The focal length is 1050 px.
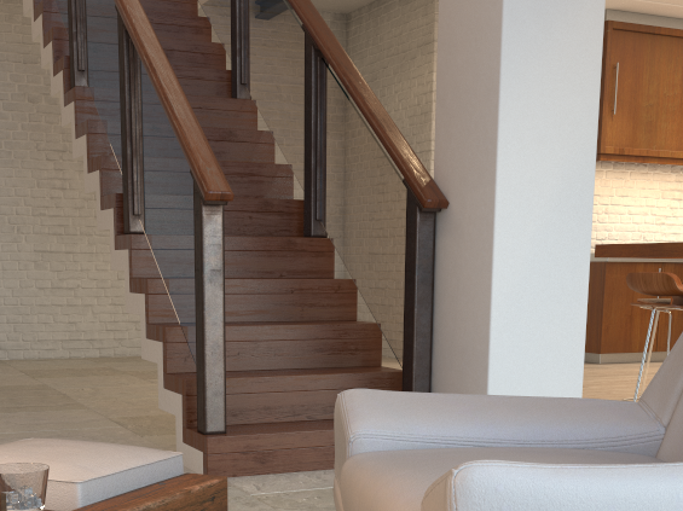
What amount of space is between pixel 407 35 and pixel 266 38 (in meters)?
3.58

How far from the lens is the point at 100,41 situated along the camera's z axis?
5.36 metres

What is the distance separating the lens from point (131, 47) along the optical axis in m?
4.83

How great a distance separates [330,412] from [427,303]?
0.59 metres

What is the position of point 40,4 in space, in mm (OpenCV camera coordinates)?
(-1717, -1394, 6419)

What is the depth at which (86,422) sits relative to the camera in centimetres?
529

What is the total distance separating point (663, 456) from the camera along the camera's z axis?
2.09m

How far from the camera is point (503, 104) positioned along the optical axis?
4003 mm

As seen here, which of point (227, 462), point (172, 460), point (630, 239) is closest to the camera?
point (172, 460)

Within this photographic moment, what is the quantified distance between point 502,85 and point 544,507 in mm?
2834

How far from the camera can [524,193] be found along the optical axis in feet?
13.3

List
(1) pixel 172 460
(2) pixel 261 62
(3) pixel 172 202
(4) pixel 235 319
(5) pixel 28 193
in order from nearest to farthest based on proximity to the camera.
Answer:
(1) pixel 172 460 < (3) pixel 172 202 < (4) pixel 235 319 < (2) pixel 261 62 < (5) pixel 28 193

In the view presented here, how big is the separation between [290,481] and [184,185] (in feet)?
4.03

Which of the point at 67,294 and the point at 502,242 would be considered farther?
the point at 67,294

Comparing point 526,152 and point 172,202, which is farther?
point 172,202

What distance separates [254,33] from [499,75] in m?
2.31

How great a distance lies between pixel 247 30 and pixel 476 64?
226cm

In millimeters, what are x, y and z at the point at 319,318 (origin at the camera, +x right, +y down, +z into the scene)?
(-99, 287, 4889)

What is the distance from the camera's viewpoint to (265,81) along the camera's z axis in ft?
19.2

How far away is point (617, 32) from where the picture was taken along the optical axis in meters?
9.12

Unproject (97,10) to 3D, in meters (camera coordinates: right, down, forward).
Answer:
(-1.17, -1.14, 5.40)

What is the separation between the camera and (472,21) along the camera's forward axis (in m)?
4.18

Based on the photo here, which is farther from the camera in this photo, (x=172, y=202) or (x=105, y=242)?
(x=105, y=242)
